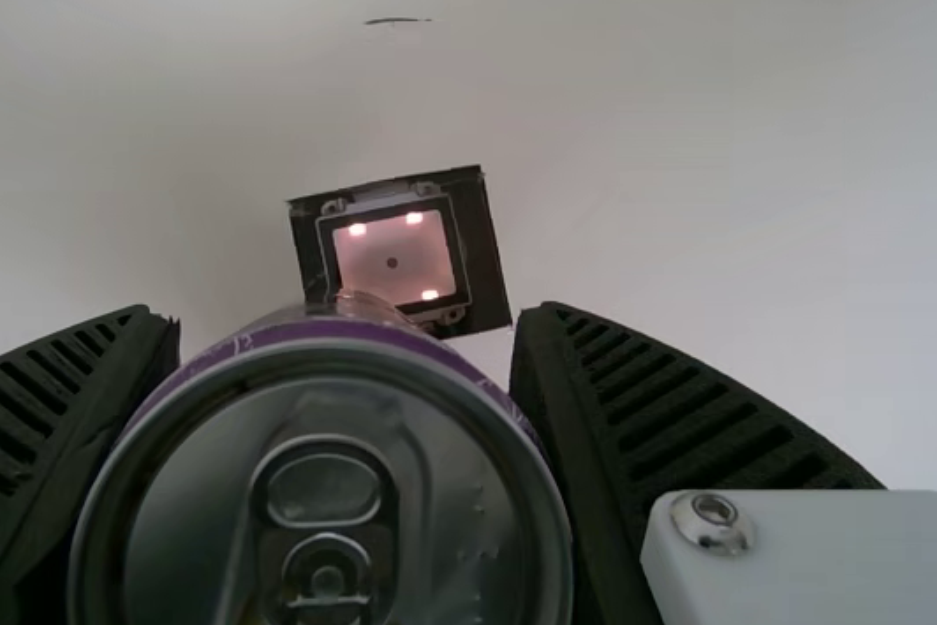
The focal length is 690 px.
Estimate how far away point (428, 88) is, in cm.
24.3
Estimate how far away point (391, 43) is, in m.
0.243
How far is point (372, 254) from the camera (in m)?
0.243
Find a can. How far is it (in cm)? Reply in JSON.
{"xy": [326, 516], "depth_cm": 8.2}
